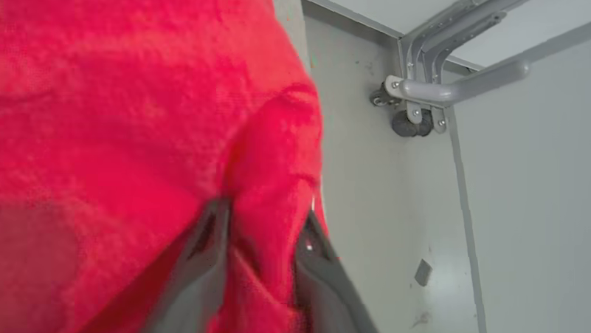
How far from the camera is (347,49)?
0.766 metres

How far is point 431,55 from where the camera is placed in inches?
32.92

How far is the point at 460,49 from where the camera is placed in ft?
2.794

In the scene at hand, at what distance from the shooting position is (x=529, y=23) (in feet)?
2.548

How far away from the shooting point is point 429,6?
73.4 cm

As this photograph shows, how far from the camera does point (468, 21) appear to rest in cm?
76.3

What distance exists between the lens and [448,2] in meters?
0.728

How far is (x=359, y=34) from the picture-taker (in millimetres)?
790
